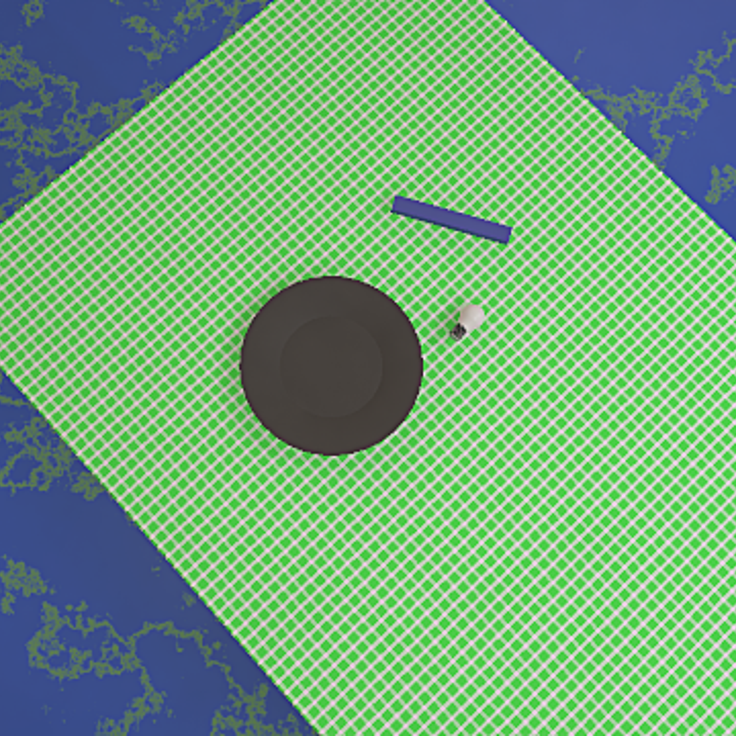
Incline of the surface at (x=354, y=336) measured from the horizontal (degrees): 1
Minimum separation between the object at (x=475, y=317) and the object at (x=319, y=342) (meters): 0.031
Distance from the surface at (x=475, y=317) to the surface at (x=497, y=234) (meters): 0.099
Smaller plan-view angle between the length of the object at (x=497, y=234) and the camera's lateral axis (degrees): 16
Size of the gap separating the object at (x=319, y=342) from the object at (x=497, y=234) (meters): 0.086
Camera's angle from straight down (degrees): 12
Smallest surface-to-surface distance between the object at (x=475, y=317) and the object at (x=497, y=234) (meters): 0.076
